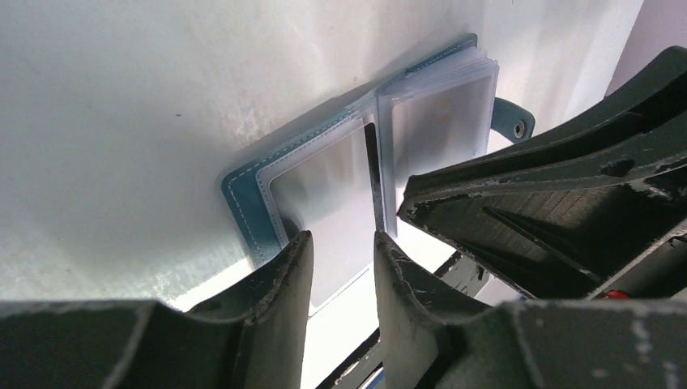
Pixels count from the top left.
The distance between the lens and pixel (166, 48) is 90 mm.
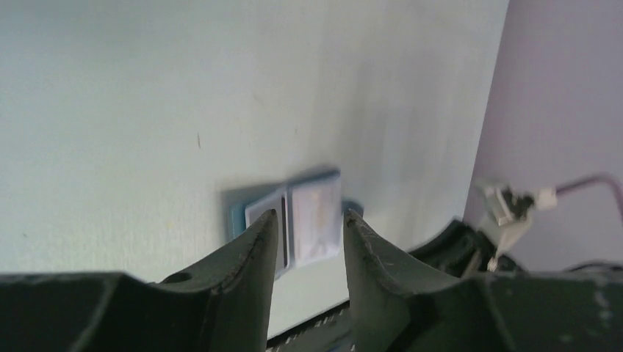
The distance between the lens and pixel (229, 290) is 61 mm.
